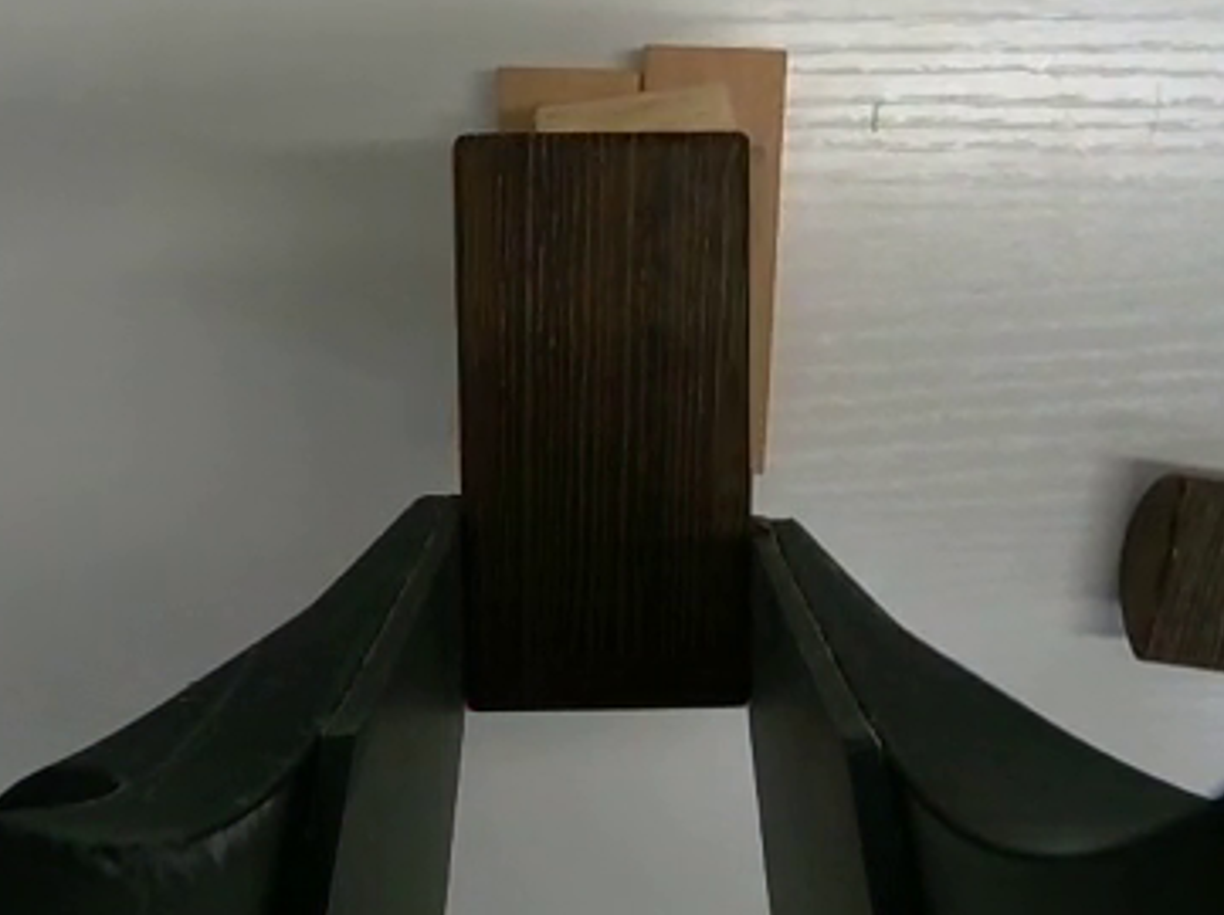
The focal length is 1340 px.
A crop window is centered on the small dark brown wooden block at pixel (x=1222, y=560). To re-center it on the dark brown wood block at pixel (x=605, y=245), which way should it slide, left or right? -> Left
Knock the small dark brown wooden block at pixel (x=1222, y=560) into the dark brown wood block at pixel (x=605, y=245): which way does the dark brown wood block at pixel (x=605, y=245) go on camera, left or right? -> Left
